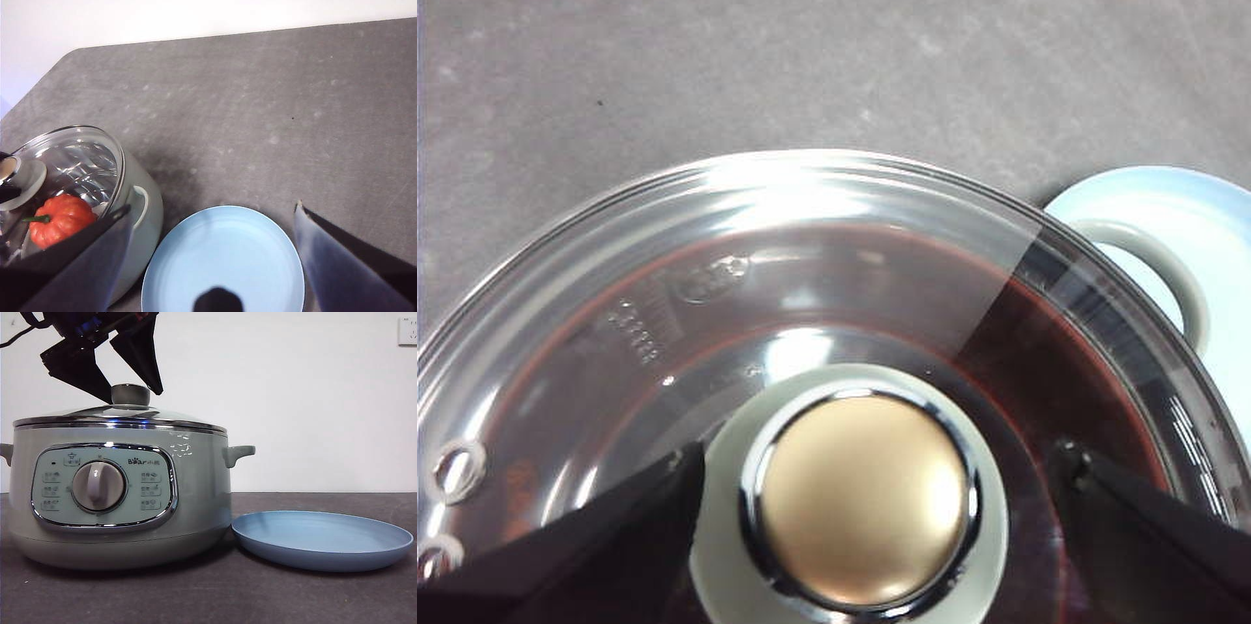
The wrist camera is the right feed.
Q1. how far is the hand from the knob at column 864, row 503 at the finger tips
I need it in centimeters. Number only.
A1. 1.6

